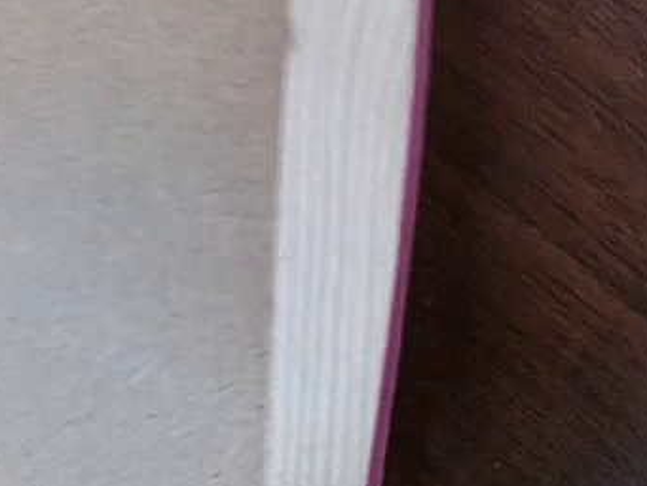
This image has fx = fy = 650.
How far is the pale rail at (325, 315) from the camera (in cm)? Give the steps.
Actual span: about 1.8 cm
Endpoints: (274, 313), (402, 320)
Span in the image = sqrt((402 - 274)^2 + (320 - 313)^2) = 128 px
Distance = focal length * actual span / span in the image = 650 * 1.8 / 128 = 9.1 cm
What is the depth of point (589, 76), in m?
0.076
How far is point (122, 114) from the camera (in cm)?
9.1
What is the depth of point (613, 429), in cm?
8.8
